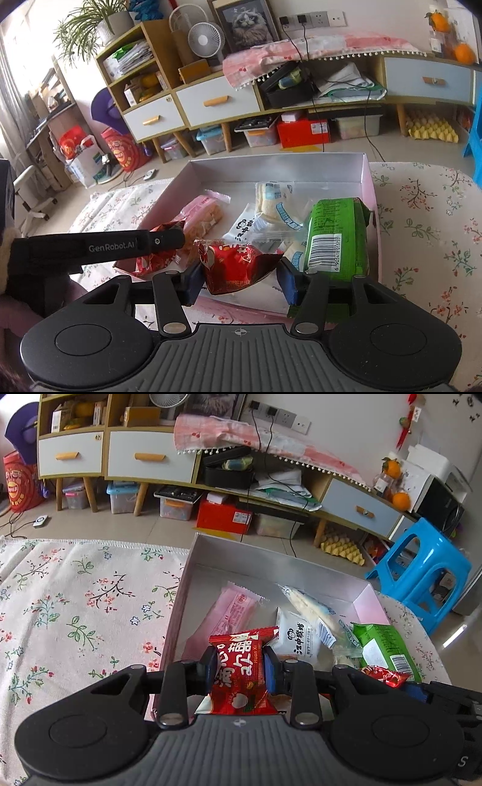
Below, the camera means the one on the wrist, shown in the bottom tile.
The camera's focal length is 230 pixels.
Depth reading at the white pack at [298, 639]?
21.9 cm.
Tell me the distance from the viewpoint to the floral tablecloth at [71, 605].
18.5 cm.
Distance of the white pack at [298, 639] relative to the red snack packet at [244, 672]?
10.3 cm.
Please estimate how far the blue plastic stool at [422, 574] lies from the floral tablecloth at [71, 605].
101.3 cm.
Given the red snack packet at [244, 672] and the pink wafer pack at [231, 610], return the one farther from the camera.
The pink wafer pack.
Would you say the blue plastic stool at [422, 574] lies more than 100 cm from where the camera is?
No.
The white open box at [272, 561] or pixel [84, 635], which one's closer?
Pixel [84, 635].
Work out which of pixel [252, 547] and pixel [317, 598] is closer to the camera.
Pixel [252, 547].
